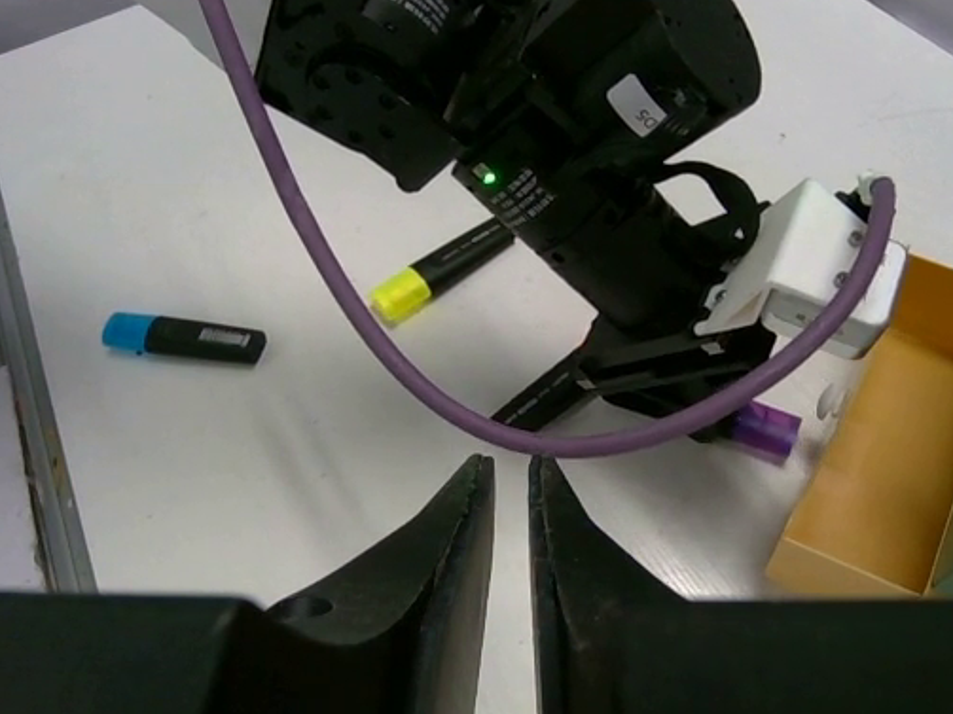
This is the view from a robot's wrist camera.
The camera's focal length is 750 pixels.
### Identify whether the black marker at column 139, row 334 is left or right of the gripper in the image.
left

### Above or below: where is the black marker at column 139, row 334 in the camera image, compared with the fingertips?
above

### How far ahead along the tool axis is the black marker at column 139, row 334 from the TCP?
24.5 cm

